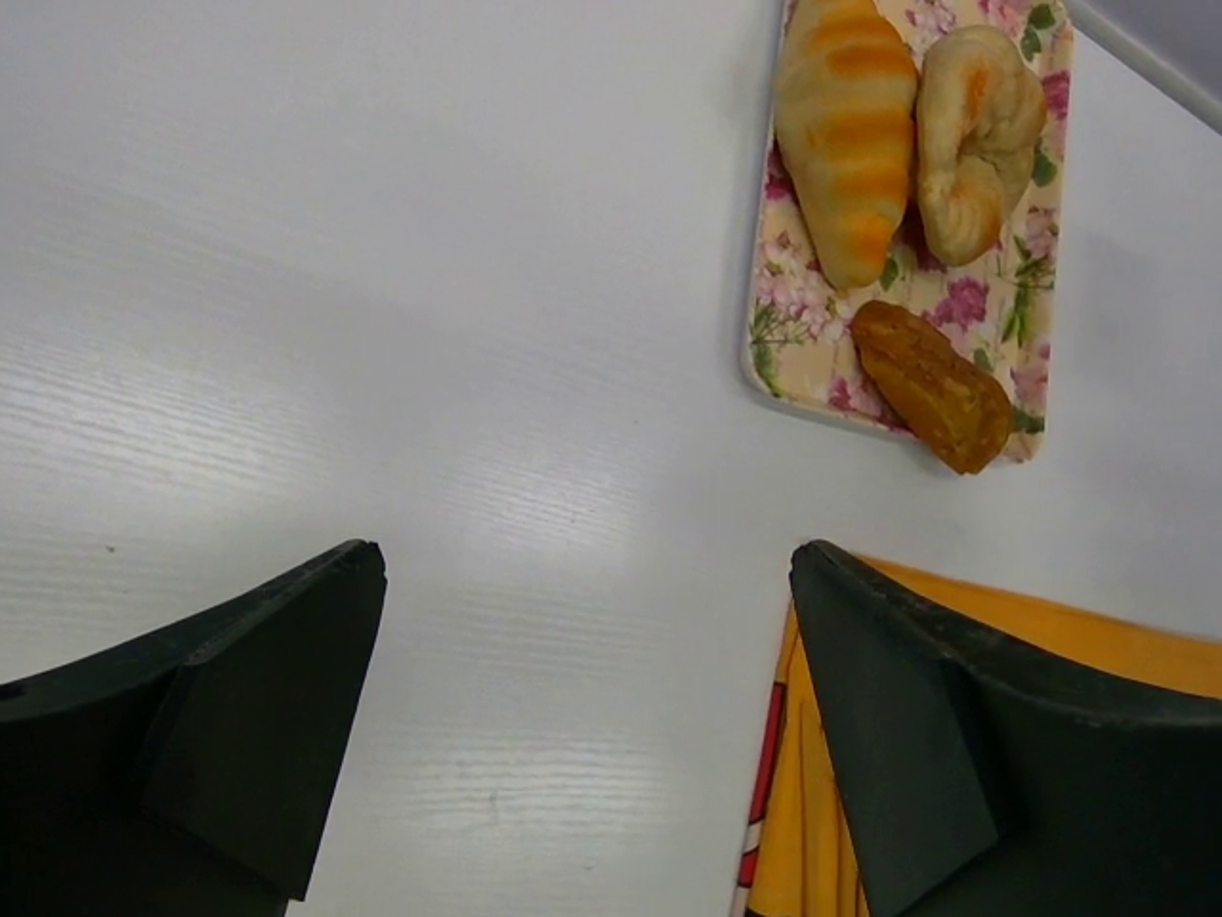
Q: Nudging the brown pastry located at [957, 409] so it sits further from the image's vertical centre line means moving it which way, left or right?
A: right
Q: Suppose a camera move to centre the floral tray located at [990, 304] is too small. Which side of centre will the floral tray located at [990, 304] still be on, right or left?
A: right
